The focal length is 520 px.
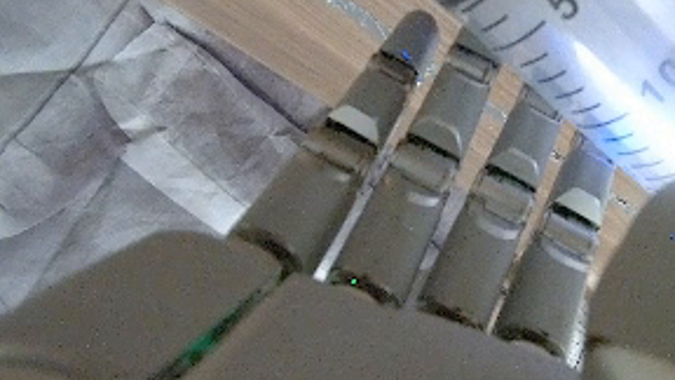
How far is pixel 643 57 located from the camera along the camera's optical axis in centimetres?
9.5

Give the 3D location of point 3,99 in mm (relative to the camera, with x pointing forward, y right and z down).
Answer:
(492, -245, -65)

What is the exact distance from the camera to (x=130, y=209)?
51.0cm

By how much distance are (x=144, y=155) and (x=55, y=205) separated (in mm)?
71

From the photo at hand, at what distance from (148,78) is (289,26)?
187 mm

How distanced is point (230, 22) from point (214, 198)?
0.500 feet

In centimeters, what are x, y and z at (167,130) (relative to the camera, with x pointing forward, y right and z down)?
(51.5, -13.8, -4.9)

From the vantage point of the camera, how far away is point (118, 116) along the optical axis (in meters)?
0.51

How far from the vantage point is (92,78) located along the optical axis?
50.5 centimetres

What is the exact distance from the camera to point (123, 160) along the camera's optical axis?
0.51 metres

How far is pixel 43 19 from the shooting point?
495 mm

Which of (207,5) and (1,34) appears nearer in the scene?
(207,5)

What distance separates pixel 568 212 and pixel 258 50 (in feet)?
1.32

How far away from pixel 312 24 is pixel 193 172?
22.3 centimetres

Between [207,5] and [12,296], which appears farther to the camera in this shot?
[12,296]

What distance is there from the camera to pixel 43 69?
497 mm

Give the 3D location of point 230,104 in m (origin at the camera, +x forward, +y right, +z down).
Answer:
(0.529, -0.090, -0.073)

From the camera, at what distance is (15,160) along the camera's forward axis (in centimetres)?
49.2

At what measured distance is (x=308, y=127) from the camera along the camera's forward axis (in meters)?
0.55

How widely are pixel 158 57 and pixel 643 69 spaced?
474mm
